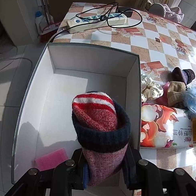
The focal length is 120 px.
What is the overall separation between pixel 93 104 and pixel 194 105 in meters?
0.264

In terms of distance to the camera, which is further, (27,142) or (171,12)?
(171,12)

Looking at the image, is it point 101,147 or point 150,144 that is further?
point 150,144

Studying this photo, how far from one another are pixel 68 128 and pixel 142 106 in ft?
0.554

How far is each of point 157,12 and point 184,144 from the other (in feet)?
2.438

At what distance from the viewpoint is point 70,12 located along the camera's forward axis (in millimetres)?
440

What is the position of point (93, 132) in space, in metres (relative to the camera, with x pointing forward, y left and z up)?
(0.073, 0.003, -0.021)

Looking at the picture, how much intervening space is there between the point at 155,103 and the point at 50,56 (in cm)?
29.1

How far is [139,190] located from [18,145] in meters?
0.275

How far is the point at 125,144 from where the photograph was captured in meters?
0.075

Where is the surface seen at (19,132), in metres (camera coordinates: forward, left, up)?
(0.175, 0.135, -0.055)

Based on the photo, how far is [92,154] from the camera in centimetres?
7.4

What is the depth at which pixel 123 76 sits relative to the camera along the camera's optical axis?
12.82 inches

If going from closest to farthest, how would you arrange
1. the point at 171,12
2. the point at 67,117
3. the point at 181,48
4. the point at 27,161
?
the point at 27,161, the point at 67,117, the point at 181,48, the point at 171,12

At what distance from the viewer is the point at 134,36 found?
40.0 centimetres

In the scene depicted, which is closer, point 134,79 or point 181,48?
point 134,79

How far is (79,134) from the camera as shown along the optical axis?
7.8 cm

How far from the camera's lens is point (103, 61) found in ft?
0.923

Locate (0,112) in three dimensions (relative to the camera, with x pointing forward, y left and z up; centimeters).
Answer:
(81.0, 83.2, -10.4)

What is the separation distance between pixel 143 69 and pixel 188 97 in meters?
0.164

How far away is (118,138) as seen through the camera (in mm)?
72

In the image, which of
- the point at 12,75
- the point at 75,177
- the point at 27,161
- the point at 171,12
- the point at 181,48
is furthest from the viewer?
the point at 12,75

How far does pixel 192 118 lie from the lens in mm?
232
